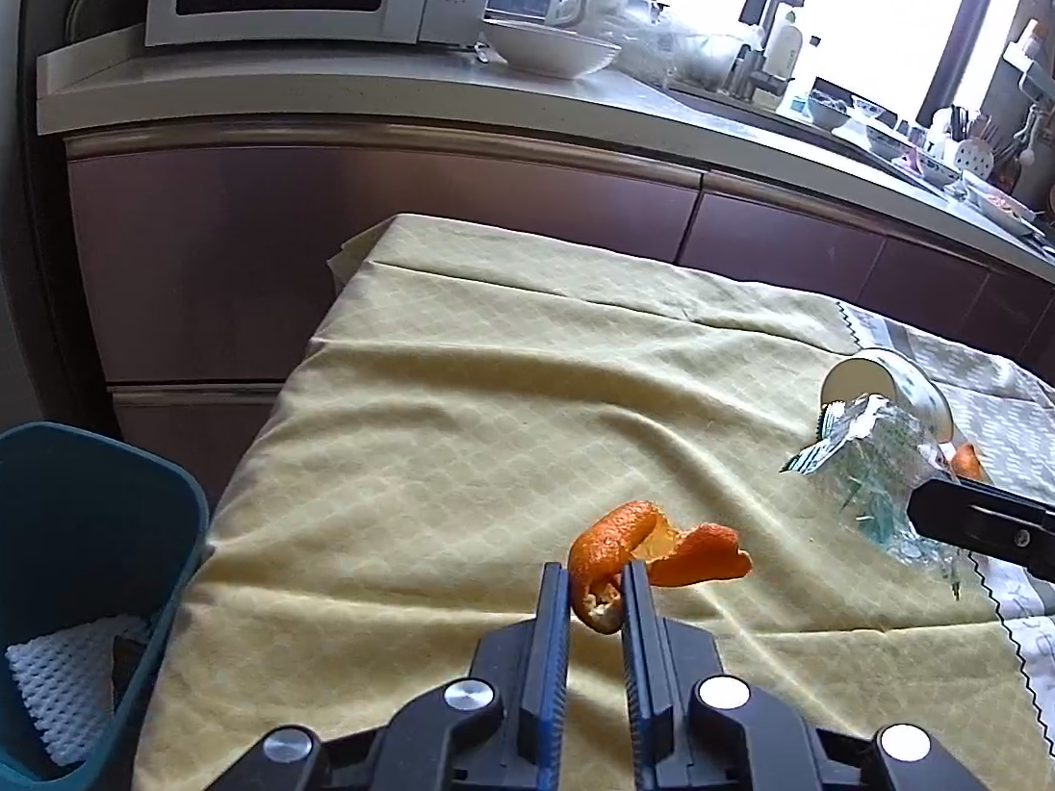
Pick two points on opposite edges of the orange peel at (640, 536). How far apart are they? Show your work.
True size ≈ 2.2 cm
Edge pixels: (626, 504), (663, 586)
Size in the image = √((663 − 626)² + (586 − 504)²) = 90 px
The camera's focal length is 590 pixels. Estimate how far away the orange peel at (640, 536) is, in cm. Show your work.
Distance = focal length × true size ÷ size in the image = 590 × 2.2 ÷ 90 = 14.4 cm
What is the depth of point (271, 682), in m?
0.150
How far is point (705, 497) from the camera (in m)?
0.265
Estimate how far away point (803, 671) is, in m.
0.206
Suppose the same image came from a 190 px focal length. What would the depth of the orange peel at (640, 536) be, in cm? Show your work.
Distance = focal length × true size ÷ size in the image = 190 × 2.2 ÷ 90 = 4.6 cm
